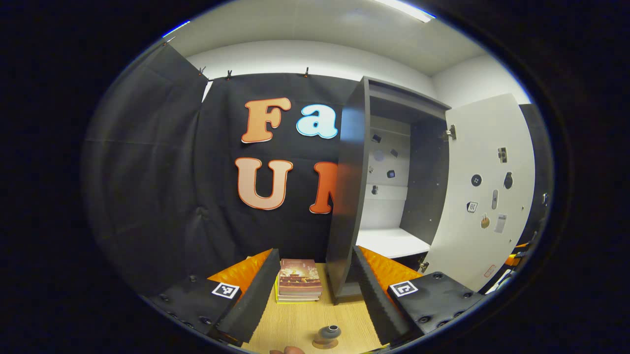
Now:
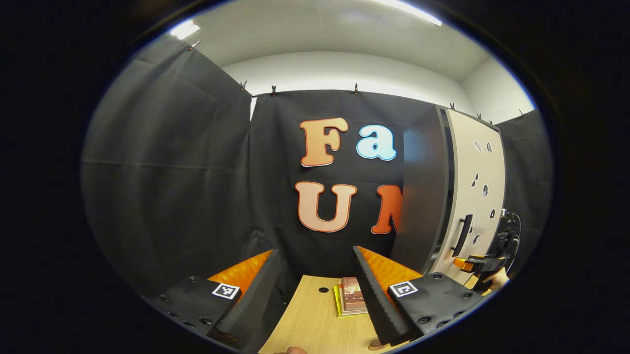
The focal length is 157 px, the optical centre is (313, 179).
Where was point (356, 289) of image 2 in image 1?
[294, 272]
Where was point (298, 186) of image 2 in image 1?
[238, 161]
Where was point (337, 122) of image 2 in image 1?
[281, 101]
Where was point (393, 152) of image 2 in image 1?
[334, 131]
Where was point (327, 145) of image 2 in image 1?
[267, 123]
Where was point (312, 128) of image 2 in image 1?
[256, 107]
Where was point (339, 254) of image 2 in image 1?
[276, 232]
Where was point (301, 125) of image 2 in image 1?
[246, 104]
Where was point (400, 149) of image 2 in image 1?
[339, 127]
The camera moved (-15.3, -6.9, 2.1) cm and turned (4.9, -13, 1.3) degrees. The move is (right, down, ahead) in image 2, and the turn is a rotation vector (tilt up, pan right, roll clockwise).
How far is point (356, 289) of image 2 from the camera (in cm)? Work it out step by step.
Same point in image 1: (294, 272)
Lens distortion: too large to triangulate
Depth by eye ≈ 55.4 cm
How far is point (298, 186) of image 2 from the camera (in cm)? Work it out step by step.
Same point in image 1: (238, 161)
Lens distortion: too large to triangulate
Depth by eye ≈ 88.1 cm
